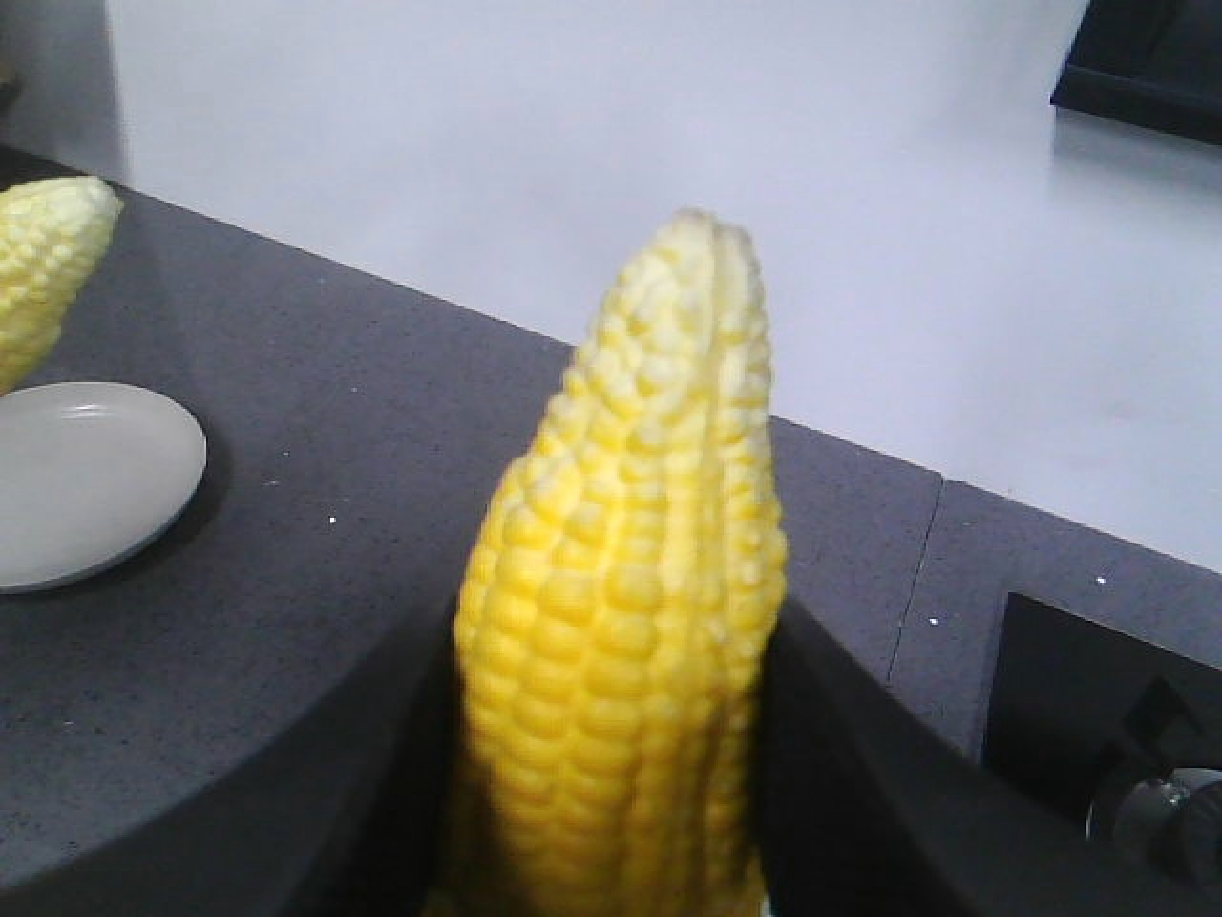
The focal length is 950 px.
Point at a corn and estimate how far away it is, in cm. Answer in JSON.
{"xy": [621, 593], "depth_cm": 9.1}
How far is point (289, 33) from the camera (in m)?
0.808
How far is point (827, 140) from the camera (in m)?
0.662
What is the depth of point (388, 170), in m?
0.839
